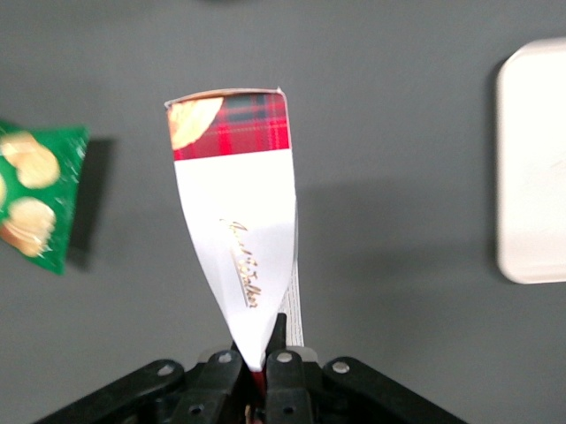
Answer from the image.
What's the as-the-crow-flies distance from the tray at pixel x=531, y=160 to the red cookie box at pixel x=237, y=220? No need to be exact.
~39 cm.
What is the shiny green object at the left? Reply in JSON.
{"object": "green snack packet with pictures of round biscuits"}
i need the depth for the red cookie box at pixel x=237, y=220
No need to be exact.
~11 cm.
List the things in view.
A green snack packet, a white and red tartan package, a pale tray-like object and a black gripper are on or above a grey surface.
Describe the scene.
A black gripper holds a white and red tartan package with a picture of a cookie near its top, above a plain grey surface. A green packet with pictures of round, pale biscuits lies to the left, and a pale, rounded-corner object like a tray or lid is partly visible on the right.
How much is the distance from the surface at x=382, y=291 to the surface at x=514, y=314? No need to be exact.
~16 cm.
